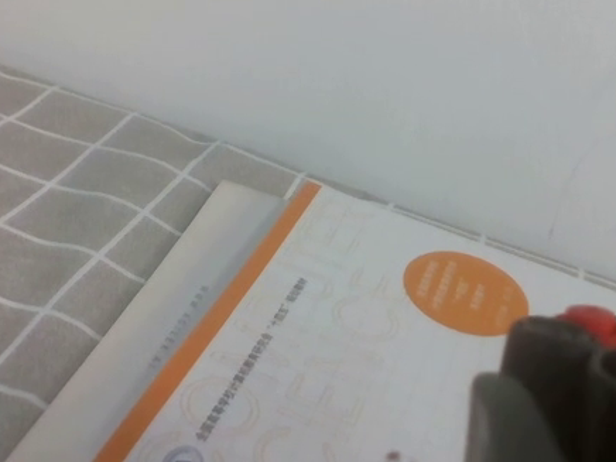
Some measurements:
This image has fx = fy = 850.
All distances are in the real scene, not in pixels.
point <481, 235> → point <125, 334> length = 8 in
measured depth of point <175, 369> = 11 in
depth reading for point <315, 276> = 13 in
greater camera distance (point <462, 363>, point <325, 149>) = point <325, 149>
